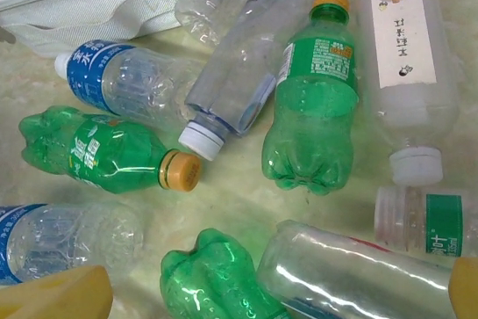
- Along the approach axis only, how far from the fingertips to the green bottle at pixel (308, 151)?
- Roughly 126 millimetres
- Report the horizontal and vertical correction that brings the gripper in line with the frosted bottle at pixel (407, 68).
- Right: 83 millimetres; up: 27 millimetres
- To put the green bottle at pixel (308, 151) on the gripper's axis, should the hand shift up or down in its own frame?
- Down
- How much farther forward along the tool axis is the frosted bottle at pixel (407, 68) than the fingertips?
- Roughly 145 millimetres
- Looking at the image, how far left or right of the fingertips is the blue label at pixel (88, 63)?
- Left: 159 millimetres
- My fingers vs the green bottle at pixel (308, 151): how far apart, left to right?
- Right: 21 millimetres
